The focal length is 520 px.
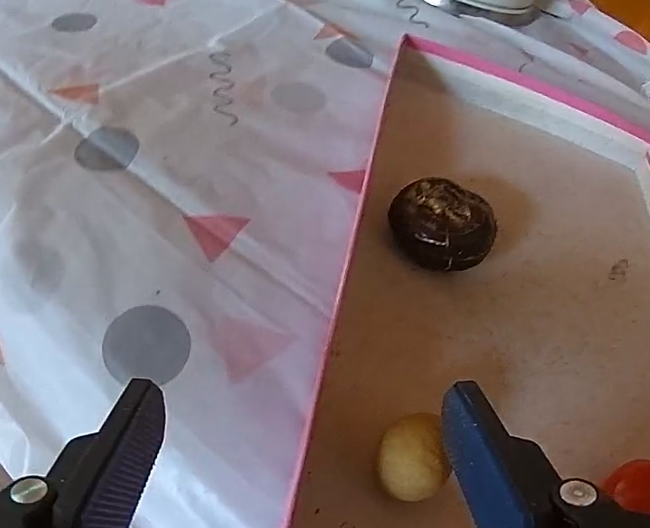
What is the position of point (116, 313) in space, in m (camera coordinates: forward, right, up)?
(0.173, -0.074, -0.018)

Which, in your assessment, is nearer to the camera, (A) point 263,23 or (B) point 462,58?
(B) point 462,58

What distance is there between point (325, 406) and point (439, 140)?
16.4 cm

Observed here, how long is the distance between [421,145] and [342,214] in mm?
69

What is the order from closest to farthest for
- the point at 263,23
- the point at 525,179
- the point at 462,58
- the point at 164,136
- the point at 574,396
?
the point at 574,396, the point at 164,136, the point at 525,179, the point at 462,58, the point at 263,23

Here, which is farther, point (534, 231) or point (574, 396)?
point (534, 231)

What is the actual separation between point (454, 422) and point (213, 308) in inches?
4.01

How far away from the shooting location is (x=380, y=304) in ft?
0.64

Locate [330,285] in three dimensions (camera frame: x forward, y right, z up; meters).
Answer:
(0.199, 0.002, -0.008)

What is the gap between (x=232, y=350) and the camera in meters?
0.17

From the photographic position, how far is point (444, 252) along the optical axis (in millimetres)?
199

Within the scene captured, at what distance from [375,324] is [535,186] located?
138mm

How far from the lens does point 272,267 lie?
0.20m

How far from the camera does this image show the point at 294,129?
0.838 feet

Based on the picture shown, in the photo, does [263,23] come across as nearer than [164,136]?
No

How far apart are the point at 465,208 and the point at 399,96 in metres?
0.11

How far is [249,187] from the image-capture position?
0.729 ft

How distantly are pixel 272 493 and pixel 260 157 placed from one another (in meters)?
0.15

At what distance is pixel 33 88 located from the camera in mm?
235

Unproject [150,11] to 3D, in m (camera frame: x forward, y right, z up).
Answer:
(0.310, -0.119, 0.173)

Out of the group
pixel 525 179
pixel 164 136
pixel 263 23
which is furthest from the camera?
pixel 263 23

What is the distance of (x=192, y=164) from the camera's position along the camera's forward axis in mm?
223

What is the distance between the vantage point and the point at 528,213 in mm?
249
